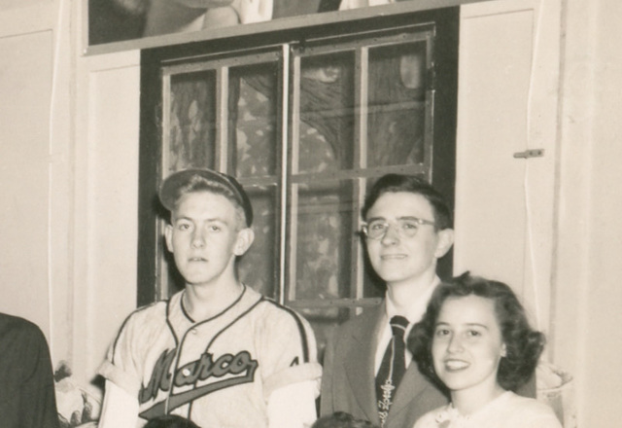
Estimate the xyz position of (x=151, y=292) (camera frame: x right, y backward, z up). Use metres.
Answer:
(-0.73, -3.95, -0.36)

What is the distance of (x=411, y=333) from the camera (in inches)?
104

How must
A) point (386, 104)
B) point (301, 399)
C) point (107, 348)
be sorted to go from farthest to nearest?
point (107, 348) > point (386, 104) > point (301, 399)

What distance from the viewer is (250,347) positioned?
2793mm

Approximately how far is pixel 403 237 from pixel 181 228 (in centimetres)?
73

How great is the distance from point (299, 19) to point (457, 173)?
97cm

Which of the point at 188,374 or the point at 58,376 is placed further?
the point at 58,376

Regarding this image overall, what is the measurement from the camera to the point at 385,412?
104 inches

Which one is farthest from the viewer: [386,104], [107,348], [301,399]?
[107,348]

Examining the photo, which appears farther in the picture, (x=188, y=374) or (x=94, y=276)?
(x=94, y=276)

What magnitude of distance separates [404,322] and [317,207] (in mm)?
1010

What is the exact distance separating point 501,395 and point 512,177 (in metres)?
0.90

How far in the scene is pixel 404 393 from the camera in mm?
2604

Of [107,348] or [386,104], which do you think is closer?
[386,104]

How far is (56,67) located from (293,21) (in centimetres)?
134

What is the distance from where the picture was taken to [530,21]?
2.97m

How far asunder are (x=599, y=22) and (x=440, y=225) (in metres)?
0.86

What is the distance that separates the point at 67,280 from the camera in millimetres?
4184

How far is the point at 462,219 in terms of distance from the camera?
3.08 meters

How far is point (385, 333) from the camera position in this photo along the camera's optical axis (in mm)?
2783

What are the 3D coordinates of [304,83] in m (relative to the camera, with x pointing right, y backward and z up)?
(-0.03, -3.64, 0.55)

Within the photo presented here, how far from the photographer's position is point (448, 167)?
313cm

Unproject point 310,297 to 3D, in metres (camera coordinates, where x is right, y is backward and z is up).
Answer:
(0.00, -3.68, -0.35)
